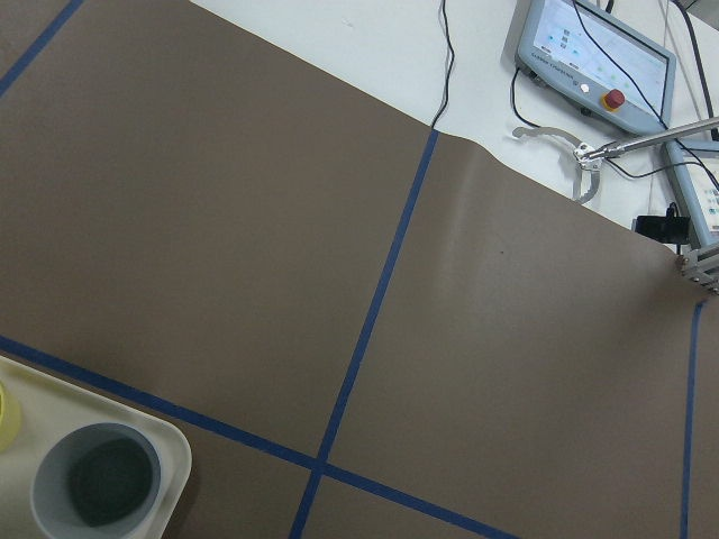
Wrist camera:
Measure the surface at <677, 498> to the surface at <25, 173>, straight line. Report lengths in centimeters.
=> 72.8
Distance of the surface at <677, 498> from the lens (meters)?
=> 0.560
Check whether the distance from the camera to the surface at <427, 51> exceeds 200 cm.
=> no
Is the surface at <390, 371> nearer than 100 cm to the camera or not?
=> yes
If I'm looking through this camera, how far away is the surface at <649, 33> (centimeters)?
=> 100.3
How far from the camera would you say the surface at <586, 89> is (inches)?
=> 33.3
